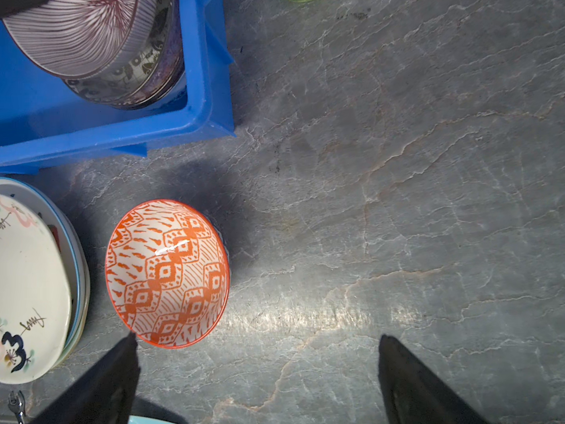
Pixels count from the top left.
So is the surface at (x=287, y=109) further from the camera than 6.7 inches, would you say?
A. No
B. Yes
B
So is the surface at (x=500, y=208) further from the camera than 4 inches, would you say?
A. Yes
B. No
A
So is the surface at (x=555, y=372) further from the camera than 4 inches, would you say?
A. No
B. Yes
B
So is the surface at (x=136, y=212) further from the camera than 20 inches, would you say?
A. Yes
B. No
B
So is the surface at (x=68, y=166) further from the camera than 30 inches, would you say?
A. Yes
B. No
B
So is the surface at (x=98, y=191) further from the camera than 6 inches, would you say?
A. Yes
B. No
A
